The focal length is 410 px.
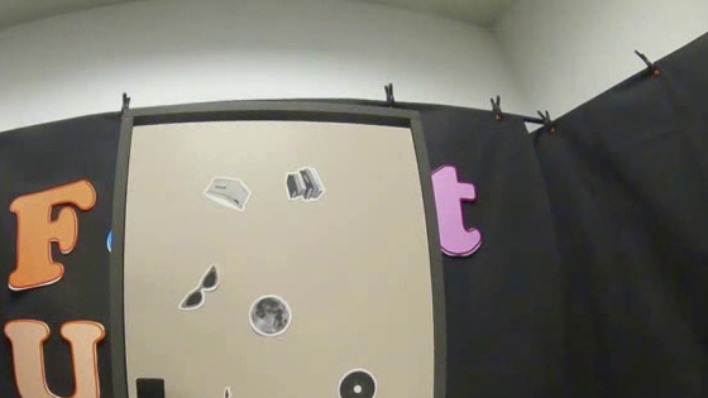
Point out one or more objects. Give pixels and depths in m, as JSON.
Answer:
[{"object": "shoe cabinet", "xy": [278, 372], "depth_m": 0.375}]

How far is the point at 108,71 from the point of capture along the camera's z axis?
1.356 metres

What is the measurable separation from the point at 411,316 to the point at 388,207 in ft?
0.460

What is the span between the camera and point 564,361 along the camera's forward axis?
3.305 feet

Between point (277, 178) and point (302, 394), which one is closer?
point (302, 394)

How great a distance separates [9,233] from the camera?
80.2cm

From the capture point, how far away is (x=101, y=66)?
53.51 inches

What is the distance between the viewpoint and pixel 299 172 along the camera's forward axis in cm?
46.4

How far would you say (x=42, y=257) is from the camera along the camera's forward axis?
79.7 cm

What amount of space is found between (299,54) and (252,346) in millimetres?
1498

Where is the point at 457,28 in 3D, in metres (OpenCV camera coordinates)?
(0.582, -1.053, 1.969)

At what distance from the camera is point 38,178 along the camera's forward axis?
0.888 m

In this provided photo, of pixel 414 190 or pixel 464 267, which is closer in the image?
pixel 414 190

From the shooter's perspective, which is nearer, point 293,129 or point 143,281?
point 143,281

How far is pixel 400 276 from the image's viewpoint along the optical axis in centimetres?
44.4

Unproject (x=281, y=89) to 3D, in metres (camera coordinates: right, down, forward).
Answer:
(-0.247, -0.485, 1.507)

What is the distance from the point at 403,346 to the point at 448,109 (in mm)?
1000

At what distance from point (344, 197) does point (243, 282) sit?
15.5cm
